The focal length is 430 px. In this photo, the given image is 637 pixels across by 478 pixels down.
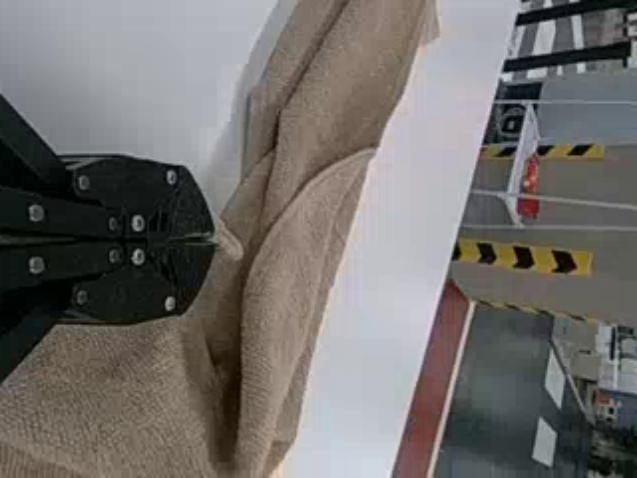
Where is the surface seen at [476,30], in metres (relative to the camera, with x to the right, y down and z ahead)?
(0.222, -0.292, 0.583)

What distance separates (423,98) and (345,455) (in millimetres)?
378

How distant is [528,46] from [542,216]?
2333 millimetres

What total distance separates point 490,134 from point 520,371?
3.18 meters

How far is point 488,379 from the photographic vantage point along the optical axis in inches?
141.93

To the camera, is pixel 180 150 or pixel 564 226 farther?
pixel 564 226

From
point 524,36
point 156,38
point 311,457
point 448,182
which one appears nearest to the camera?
point 156,38

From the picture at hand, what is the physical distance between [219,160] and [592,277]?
2.17m

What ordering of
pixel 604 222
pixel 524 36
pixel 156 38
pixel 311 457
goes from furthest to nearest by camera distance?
pixel 524 36 → pixel 604 222 → pixel 311 457 → pixel 156 38

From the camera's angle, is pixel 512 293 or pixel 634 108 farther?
pixel 512 293

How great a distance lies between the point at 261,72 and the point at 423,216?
0.868 ft

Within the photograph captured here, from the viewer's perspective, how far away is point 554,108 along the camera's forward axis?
220.9 cm

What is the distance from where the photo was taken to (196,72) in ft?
0.87

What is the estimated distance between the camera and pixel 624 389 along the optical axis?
11.90m

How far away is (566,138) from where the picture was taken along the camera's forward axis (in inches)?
87.06

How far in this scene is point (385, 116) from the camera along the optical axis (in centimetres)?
34.0

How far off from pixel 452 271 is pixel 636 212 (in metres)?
1.02

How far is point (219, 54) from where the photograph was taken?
0.905ft

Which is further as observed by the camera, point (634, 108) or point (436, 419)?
point (436, 419)

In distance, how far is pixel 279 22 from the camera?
0.31 m

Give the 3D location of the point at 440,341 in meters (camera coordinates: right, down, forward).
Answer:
(0.777, 0.648, 2.674)

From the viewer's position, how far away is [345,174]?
31.8cm

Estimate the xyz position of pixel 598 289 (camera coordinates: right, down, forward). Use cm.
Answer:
(140.1, 25.5, 203.4)
